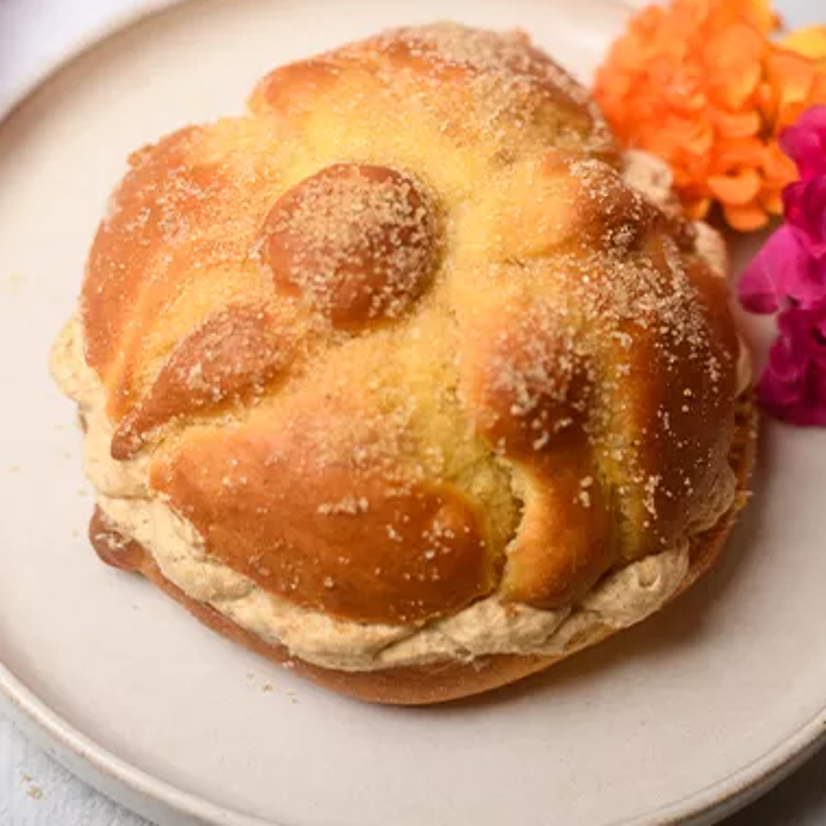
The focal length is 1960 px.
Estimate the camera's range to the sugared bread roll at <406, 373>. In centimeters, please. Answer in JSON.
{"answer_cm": 33.4}
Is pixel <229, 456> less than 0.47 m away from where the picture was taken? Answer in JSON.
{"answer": true}
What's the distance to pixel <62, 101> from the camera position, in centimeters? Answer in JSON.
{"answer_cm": 42.3}
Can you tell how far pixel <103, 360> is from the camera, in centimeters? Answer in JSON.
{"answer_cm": 35.3}
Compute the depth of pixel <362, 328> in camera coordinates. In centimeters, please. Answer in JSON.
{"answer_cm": 33.6}
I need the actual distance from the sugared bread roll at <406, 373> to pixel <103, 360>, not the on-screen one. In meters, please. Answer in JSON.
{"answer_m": 0.058}
